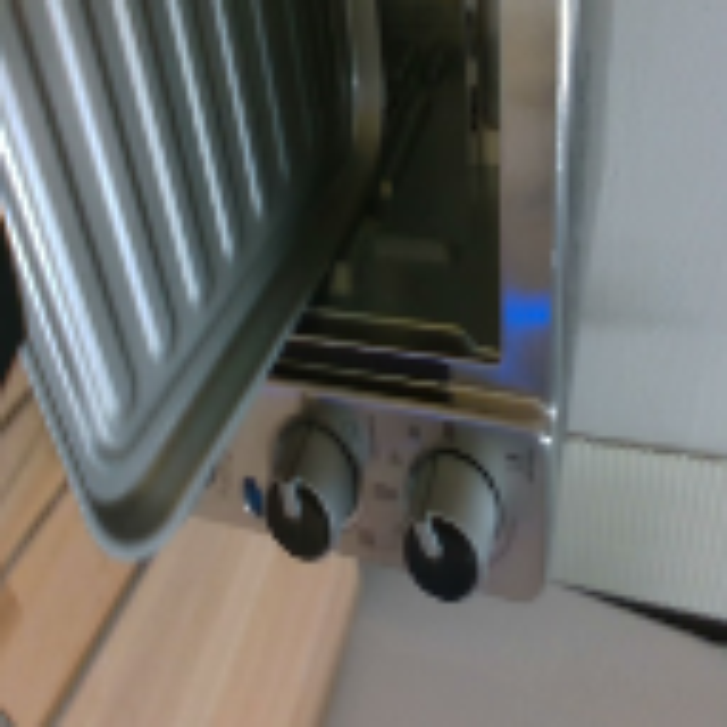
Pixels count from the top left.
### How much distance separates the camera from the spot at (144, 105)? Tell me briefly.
The spot at (144, 105) is at a depth of 20.6 cm.

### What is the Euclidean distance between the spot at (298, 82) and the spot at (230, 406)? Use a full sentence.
Measured in 3D, the distance from the spot at (298, 82) to the spot at (230, 406) is 11.0 cm.

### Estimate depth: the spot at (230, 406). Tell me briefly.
The spot at (230, 406) is at a depth of 23.8 cm.

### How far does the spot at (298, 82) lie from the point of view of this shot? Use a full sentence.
The z-distance from the camera to the spot at (298, 82) is 28.6 cm.

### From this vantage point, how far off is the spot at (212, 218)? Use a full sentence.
The z-distance from the camera to the spot at (212, 218) is 24.1 cm.

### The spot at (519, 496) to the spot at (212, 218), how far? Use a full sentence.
The direct distance between the spot at (519, 496) and the spot at (212, 218) works out to 13.7 cm.

